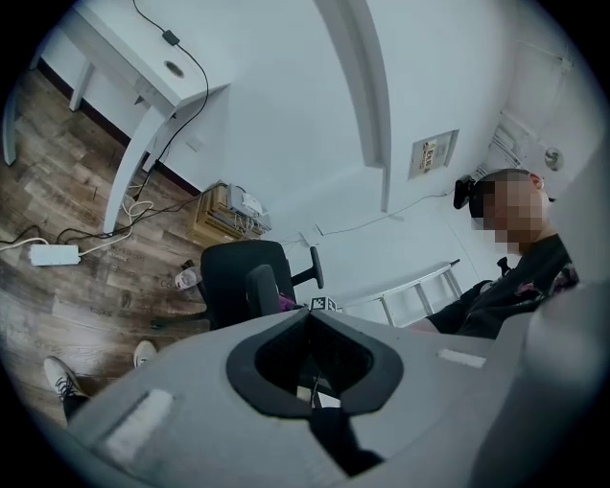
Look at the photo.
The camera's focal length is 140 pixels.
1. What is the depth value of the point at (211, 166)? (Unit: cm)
Around 78.3 centimeters.
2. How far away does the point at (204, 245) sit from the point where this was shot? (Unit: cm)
90.8 centimeters, roughly.
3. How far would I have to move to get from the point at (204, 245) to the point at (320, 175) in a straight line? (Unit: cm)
Estimated: 101.3 centimeters.
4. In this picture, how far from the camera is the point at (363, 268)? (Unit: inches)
Around 57.8 inches.
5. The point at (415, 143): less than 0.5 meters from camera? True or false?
False.
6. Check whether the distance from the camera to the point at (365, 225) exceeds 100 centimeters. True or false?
True.
